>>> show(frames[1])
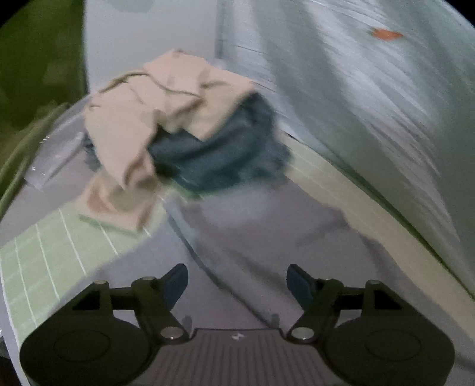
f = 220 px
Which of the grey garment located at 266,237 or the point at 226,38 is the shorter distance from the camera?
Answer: The closer one is the grey garment located at 266,237.
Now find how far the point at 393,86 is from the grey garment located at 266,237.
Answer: It's about 31 cm.
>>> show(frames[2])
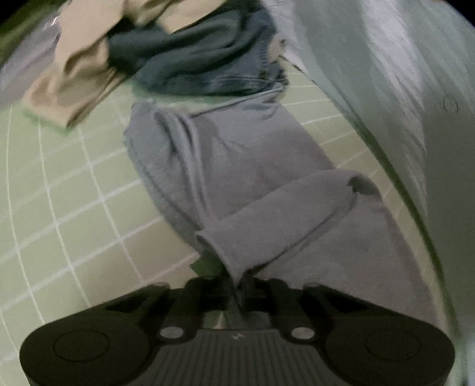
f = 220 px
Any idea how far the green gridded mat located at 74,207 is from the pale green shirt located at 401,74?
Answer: The distance is about 40 cm.
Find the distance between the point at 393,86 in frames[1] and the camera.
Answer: Looks like 24 cm.
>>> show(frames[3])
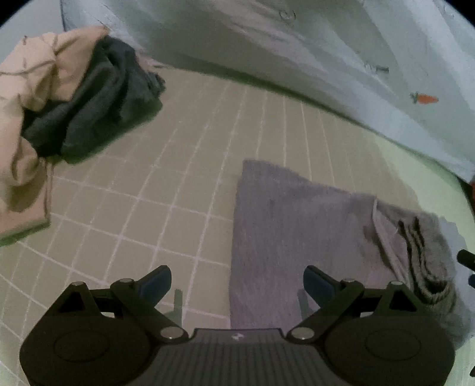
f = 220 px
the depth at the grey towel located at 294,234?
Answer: Somewhere near 21 cm.
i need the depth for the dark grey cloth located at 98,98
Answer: It's roughly 20 cm from the lens.
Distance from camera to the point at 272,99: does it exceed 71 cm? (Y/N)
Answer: N.
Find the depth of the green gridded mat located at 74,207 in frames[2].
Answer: Its depth is about 14 cm.
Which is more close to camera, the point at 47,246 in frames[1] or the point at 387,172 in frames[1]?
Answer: The point at 47,246 in frames[1] is closer.
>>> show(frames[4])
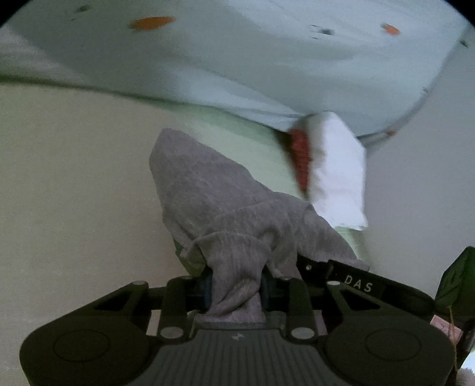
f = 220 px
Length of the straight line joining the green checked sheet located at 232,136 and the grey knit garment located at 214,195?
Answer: roughly 35 cm
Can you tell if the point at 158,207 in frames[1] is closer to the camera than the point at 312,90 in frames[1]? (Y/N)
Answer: Y.
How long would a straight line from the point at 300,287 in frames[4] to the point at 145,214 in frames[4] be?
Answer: About 18 cm.
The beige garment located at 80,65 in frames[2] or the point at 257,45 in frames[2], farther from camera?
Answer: The point at 257,45 in frames[2] is farther.
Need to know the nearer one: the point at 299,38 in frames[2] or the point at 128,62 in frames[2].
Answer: Going with the point at 128,62 in frames[2].
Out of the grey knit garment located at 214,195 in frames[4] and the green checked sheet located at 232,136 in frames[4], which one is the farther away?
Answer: The green checked sheet is farther.
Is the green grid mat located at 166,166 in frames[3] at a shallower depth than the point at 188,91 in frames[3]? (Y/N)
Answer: Y.
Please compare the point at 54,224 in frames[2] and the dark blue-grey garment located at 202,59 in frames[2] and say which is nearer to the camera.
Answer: the point at 54,224 in frames[2]
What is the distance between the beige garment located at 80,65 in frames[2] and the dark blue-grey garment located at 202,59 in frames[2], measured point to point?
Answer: 12 cm or so.
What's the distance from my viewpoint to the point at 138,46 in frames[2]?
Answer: Maybe 16 cm.
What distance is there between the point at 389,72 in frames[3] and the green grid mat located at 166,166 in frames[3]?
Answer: Roughly 42 cm.
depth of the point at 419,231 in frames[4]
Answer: It's roughly 47 cm from the lens.
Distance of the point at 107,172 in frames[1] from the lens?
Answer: Roughly 25 cm.
